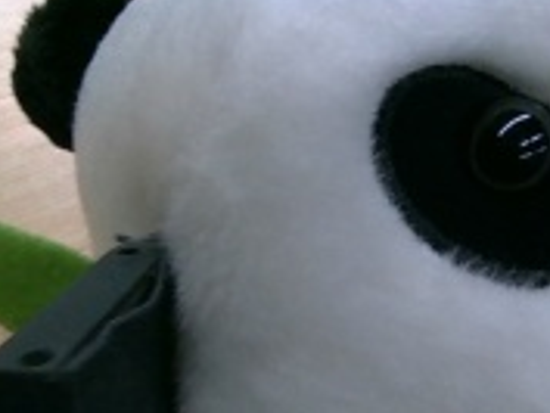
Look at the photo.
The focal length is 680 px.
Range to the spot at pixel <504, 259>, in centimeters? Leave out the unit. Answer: 7
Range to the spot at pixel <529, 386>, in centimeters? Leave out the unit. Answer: 7
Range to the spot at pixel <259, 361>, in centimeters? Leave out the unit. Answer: 8
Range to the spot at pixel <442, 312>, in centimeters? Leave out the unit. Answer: 7
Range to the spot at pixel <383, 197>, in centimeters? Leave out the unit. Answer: 7
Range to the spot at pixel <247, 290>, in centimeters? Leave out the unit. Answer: 8
